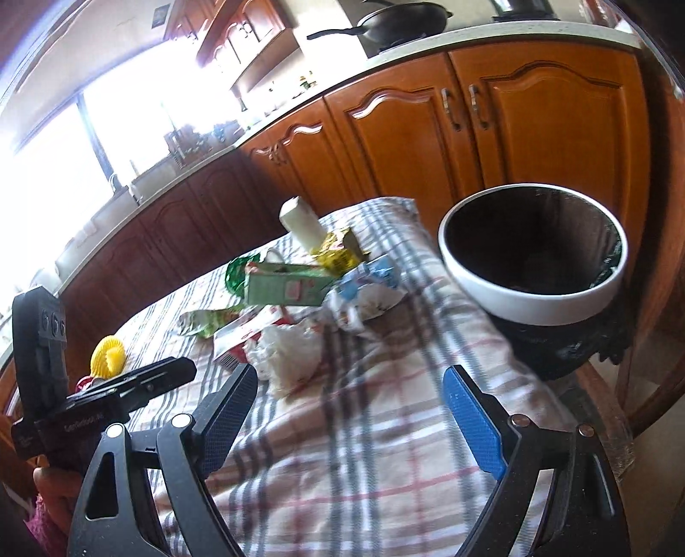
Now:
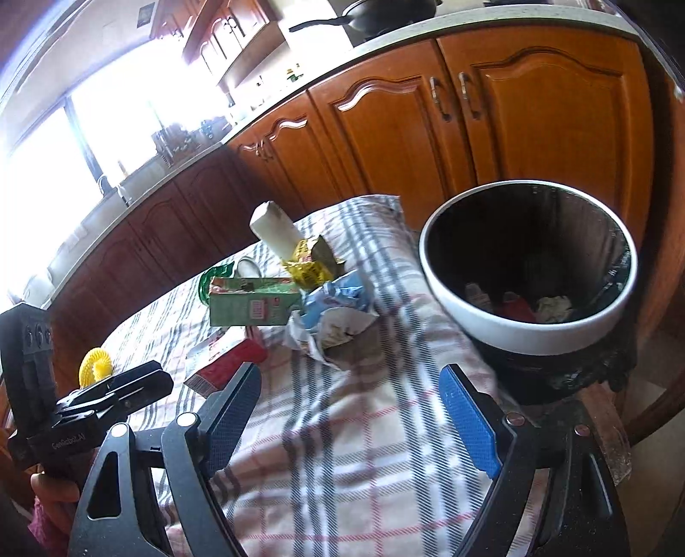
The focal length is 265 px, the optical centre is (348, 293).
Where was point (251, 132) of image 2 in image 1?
[265, 136]
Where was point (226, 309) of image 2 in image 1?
[263, 288]
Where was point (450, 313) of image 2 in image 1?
[467, 291]
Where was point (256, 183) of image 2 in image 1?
[267, 186]
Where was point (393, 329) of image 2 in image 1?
[419, 306]
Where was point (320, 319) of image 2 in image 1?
[358, 293]
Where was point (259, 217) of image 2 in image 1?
[289, 210]
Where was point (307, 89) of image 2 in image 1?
[323, 96]
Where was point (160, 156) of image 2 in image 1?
[172, 157]
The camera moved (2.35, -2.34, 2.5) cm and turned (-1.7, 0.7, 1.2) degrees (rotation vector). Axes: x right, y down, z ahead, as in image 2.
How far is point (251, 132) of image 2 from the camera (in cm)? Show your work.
Same point in image 1: (265, 136)
Lens distortion: too large to triangulate
Depth ≈ 101.0 cm
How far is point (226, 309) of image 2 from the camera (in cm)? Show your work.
Same point in image 1: (263, 288)
Lens distortion: too large to triangulate
Depth ≈ 21.3 cm
